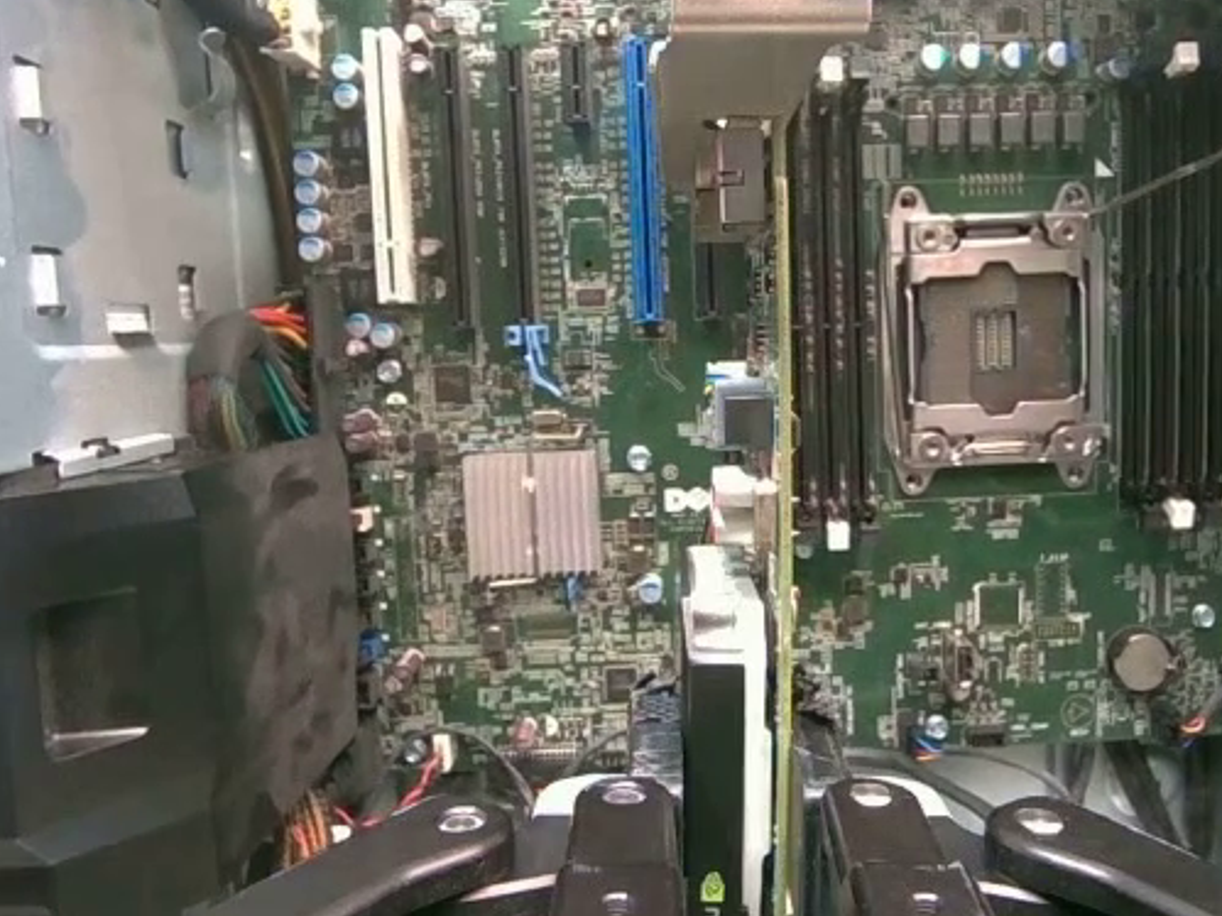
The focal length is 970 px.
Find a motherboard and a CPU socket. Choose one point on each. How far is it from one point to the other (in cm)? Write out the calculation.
Motherboard: at (1015, 375), depth ≈ 32.4 cm
CPU socket: at (993, 326), depth ≈ 32.3 cm
Gap across the image ≈ 1.8 cm
Depth gap = 32.4 − 32.3 = 0.1 cm
Distance = √(gap across the image² + depth gap²) = √(1.8² + 0.1²) = 1.8 cm
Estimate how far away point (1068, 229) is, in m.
0.319
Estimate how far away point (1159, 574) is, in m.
0.334
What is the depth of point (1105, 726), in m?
0.339
